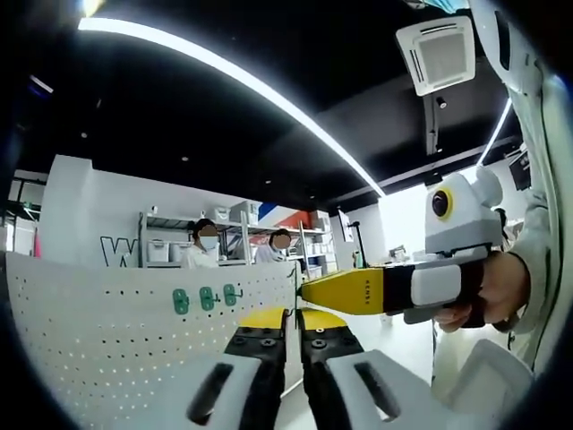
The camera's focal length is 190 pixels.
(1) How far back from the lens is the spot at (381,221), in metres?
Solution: 5.30 m.
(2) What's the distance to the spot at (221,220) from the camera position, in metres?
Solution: 2.69 m.
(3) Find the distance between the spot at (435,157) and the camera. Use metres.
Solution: 3.66 m.
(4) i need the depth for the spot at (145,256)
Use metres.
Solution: 1.54 m.
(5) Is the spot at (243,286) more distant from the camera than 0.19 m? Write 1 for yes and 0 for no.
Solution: 1
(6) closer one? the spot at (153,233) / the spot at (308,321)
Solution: The spot at (308,321).
